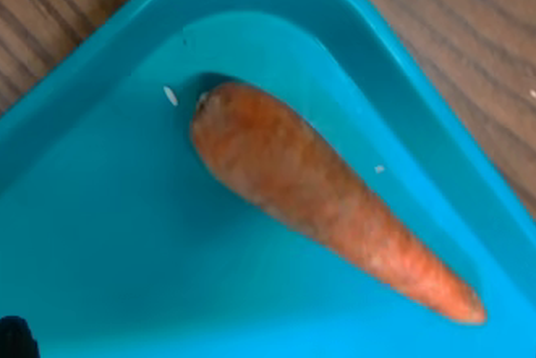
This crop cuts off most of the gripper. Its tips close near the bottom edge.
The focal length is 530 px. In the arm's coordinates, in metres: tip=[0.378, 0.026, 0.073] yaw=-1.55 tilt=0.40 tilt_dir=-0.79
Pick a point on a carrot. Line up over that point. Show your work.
Carrot: at (266, 154)
Where the gripper would land: (212, 222)
Error right in the picture ≈ 0.011 m
Error up in the picture ≈ 0.027 m
Picture right, in the arm's axes = (cos(yaw), sin(yaw)) = (cos(-1.55), sin(-1.55)) = (0.021, -1.000)
Picture up, in the arm's axes = (-sin(yaw), cos(yaw)) = (1.000, 0.021)
Move = error right · picture right + error up · picture up = 0.011 · (0.021, -1.000) + 0.027 · (1.000, 0.021) = (0.027, -0.010) m
New position = tip + move = (0.378, 0.026) + (0.027, -0.010) = (0.405, 0.016) m
Length of the move = √(0.027² + (-0.010)²) = 0.029 m
Lined up before the move (within 0.02 m)? 0.029 ≥ 0.02, so no
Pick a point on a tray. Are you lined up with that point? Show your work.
Tray: at (227, 344)
Where the gripper would land: (212, 222)
Error right in the picture ≈ 0.004 m
Error up in the picture ≈ -0.044 m
Picture right, in the arm's axes = (cos(yaw), sin(yaw)) = (cos(-1.55), sin(-1.55)) = (0.021, -1.000)
Picture up, in the arm's axes = (-sin(yaw), cos(yaw)) = (1.000, 0.021)
Move = error right · picture right + error up · picture up = 0.004 · (0.021, -1.000) + (-0.044) · (1.000, 0.021) = (-0.044, -0.005) m
New position = tip + move = (0.378, 0.026) + (-0.044, -0.005) = (0.334, 0.021) m
Length of the move = √((-0.044)² + (-0.005)²) = 0.044 m
Lined up (within 0.02 m)? 0.044 ≥ 0.02, so no
